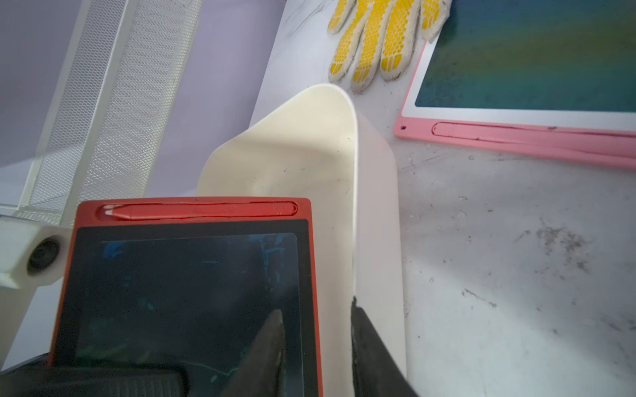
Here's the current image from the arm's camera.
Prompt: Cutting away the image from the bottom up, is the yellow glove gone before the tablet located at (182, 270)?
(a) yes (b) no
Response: b

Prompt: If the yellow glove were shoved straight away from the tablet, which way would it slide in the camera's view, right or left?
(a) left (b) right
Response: b

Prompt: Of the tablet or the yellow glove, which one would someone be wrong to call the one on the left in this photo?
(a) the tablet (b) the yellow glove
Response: b

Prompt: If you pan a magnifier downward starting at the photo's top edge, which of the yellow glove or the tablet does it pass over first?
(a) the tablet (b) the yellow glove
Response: b

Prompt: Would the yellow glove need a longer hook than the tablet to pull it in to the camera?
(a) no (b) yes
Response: b

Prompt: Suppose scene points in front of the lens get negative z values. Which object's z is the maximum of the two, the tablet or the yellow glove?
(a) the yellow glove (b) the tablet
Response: b

